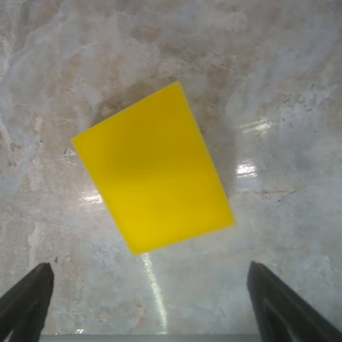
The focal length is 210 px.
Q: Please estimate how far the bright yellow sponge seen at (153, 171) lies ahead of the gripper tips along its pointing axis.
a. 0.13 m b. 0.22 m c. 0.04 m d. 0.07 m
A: c
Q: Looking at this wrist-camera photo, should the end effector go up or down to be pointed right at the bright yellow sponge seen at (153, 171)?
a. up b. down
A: a
